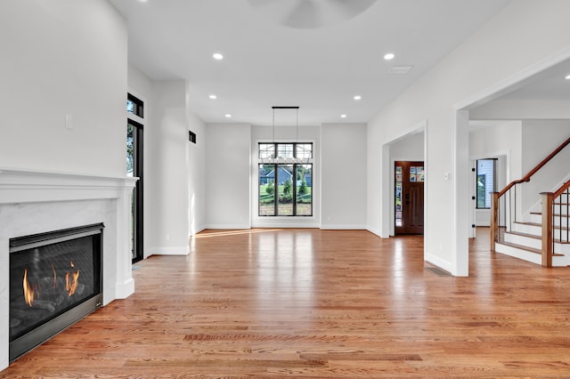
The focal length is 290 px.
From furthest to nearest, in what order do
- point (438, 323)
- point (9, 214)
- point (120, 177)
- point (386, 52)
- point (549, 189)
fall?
1. point (549, 189)
2. point (386, 52)
3. point (120, 177)
4. point (438, 323)
5. point (9, 214)

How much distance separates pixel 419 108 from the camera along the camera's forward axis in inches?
204

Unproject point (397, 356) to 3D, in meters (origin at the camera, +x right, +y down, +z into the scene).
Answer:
(0.81, 1.20, 2.10)

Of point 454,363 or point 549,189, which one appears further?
point 549,189

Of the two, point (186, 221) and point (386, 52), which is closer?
point (386, 52)

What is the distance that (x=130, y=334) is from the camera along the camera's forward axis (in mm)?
2420

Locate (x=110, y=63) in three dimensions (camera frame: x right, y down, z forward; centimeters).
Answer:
(-186, -134, 312)

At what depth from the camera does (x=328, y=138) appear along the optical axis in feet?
28.9

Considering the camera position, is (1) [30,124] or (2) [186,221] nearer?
(1) [30,124]

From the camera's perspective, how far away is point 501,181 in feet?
31.8

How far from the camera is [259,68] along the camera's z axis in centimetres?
476

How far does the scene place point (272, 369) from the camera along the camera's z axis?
194 cm

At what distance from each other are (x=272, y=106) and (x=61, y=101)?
497cm

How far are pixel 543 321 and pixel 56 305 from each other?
4.28m

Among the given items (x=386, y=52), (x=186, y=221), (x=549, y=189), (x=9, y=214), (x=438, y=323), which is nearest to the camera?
(x=9, y=214)

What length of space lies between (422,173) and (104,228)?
7.79 meters

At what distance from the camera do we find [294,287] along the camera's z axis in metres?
3.56

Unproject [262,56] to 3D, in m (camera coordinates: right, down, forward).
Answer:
(-0.34, -1.98, 4.35)

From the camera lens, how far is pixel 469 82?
3.75 m

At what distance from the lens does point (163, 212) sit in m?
5.34

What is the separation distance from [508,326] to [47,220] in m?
3.97

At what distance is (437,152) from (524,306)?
2.40 meters

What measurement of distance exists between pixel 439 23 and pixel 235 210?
6829 mm
